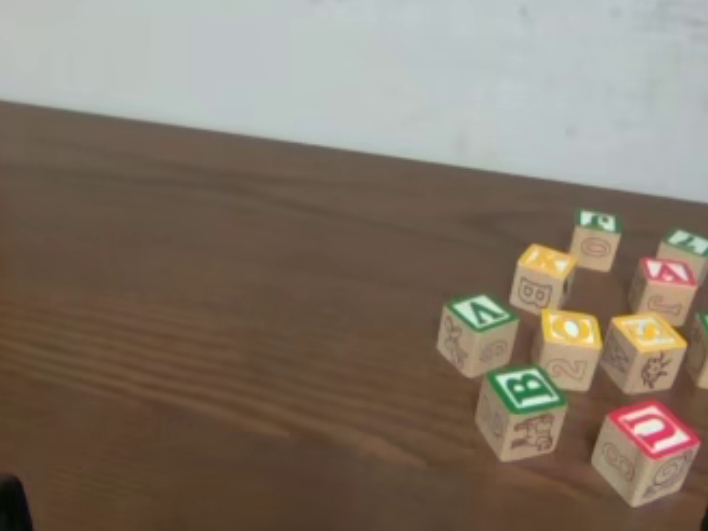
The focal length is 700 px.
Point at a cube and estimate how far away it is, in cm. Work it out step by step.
Location: (648, 441)
Edge pixels: (608, 414), (679, 486)
Apparent size = sqrt((679 - 608)**2 + (486 - 414)**2) = 101 px
Actual size ~ 4.4 cm
Distance = focal length * actual size / apparent size = 700 * 4.4 / 101 = 30.5 cm
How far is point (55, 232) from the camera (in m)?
0.47
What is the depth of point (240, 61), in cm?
61.8
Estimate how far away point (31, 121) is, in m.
0.64
